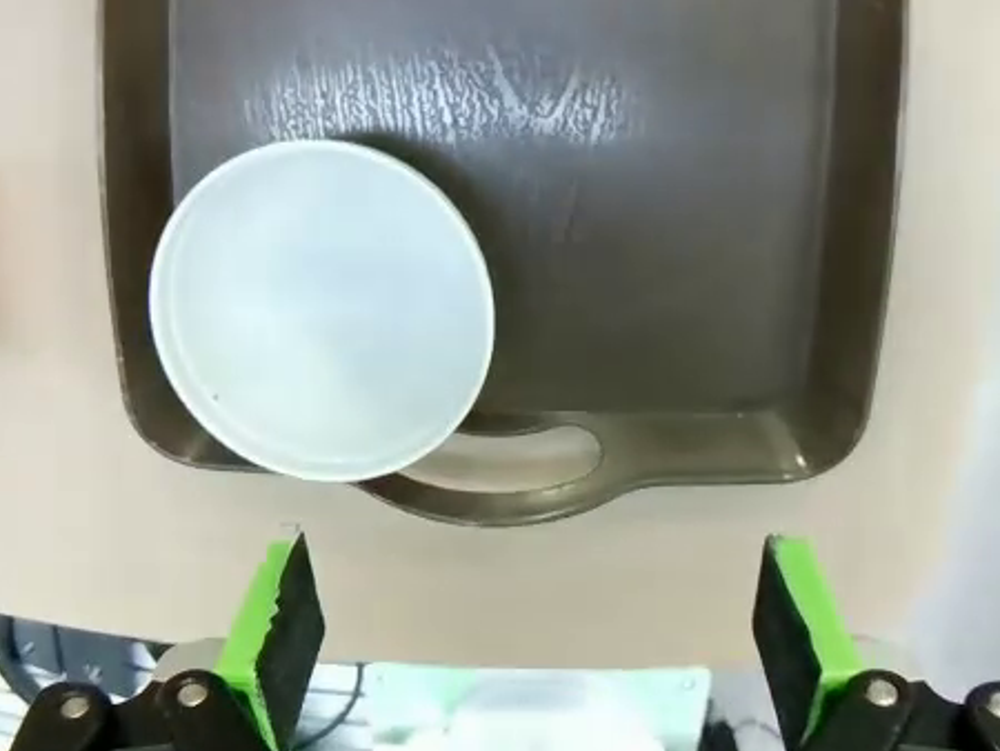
How wide is the white bowl at (325, 312), for grasping purposes (cm)?
11.7 cm
